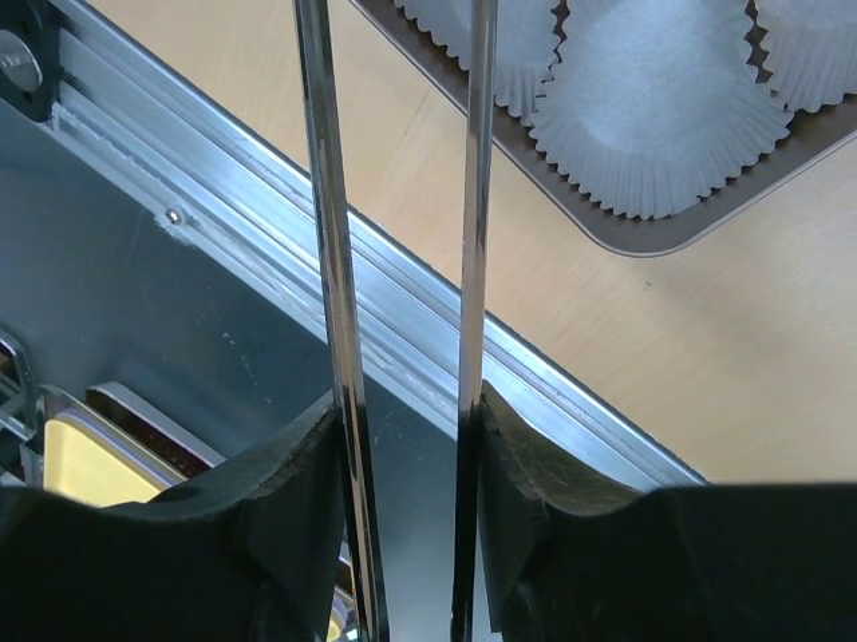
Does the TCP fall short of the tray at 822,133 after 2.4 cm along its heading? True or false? true
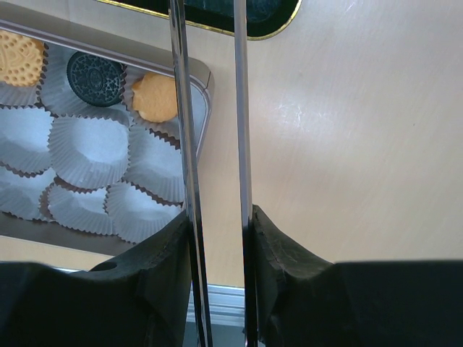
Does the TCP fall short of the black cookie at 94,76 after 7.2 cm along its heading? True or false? true
